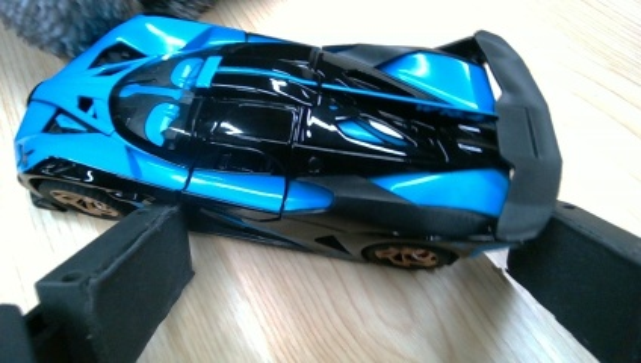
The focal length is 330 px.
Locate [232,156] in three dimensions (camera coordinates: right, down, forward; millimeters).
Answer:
(-20, -6, 75)

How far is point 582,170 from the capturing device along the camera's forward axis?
118 millimetres

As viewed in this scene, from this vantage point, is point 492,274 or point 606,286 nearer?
point 606,286

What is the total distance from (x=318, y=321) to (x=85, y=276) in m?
0.06

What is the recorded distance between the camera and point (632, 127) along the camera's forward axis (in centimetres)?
12.9

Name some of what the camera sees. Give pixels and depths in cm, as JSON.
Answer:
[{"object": "car", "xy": [287, 129], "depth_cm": 7.5}]

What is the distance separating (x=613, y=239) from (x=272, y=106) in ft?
0.24

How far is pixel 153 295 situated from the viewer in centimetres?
6.7

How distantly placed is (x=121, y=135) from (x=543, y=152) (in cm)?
9.7

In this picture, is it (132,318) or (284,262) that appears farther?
(284,262)

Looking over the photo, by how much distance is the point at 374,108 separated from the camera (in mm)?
76

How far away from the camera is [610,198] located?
11.3 cm

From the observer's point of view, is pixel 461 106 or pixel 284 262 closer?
pixel 461 106

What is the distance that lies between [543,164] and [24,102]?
0.17m

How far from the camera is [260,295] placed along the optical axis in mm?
94

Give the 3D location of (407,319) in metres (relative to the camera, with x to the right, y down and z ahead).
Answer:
(0.025, 0.039, 0.092)

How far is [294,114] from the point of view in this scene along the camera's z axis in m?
0.08

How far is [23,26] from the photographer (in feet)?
0.36
